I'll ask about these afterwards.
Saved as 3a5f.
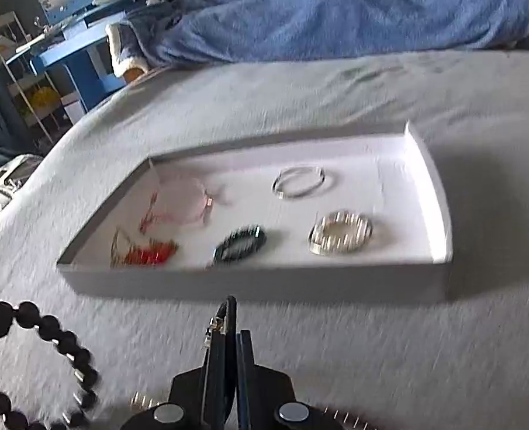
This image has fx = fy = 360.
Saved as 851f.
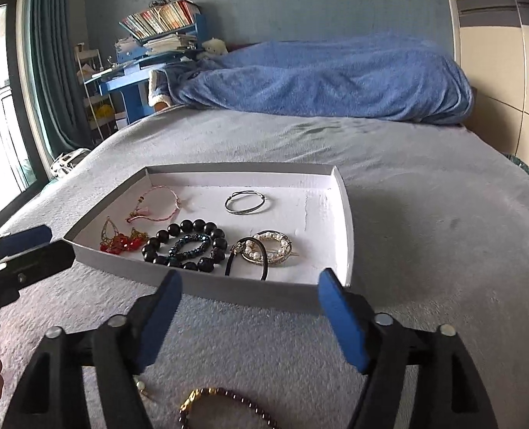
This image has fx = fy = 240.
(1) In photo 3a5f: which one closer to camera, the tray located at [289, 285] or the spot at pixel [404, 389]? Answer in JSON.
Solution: {"estimate": "spot at pixel [404, 389]"}
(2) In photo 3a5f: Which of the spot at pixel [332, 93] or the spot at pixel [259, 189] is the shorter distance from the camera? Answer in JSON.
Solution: {"estimate": "spot at pixel [259, 189]"}
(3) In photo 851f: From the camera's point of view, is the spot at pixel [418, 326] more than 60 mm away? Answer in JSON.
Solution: {"estimate": true}
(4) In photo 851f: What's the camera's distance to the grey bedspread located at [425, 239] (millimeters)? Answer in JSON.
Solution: {"estimate_mm": 220}
